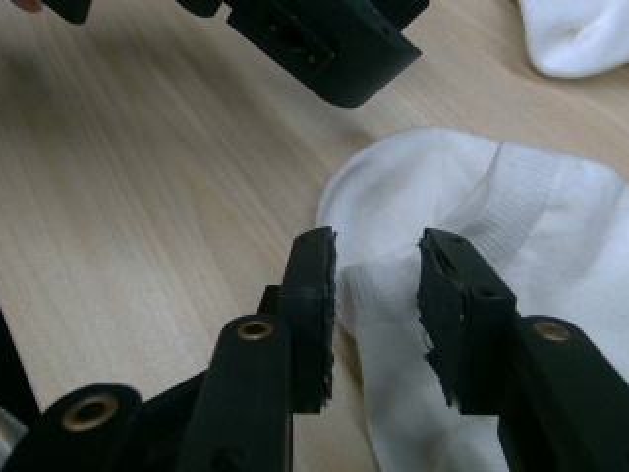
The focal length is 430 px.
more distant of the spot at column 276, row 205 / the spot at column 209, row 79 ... spot at column 209, row 79
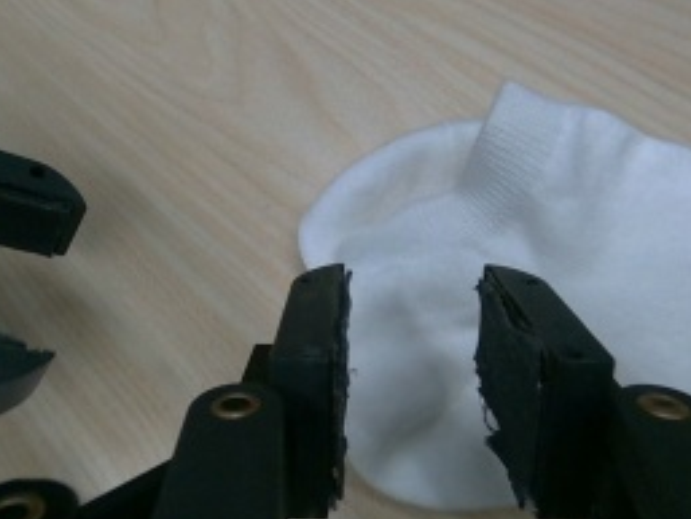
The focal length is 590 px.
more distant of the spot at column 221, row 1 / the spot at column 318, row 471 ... spot at column 221, row 1
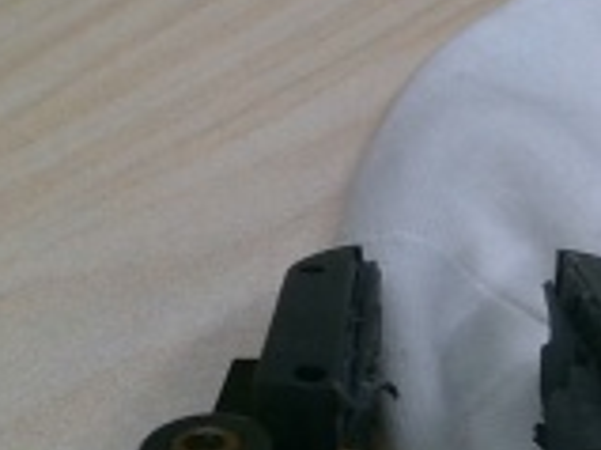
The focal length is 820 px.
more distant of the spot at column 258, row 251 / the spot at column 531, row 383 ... spot at column 258, row 251
